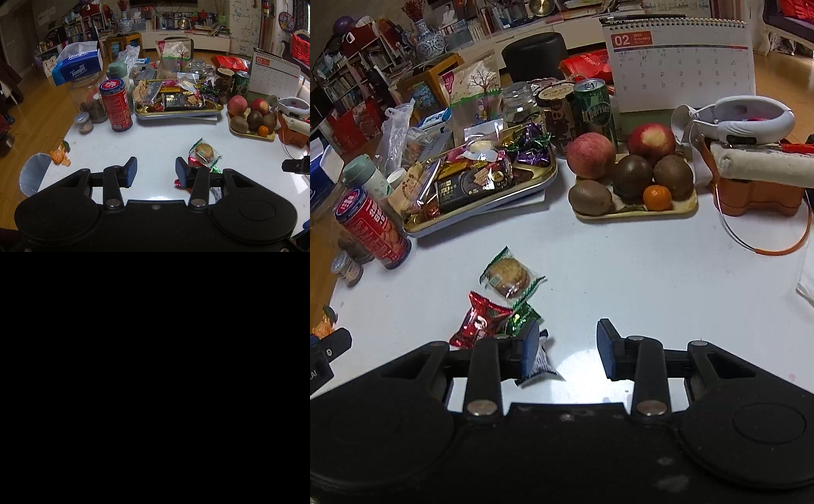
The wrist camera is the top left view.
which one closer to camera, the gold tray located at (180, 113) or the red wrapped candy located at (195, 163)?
red wrapped candy
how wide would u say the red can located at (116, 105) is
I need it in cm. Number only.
6.9
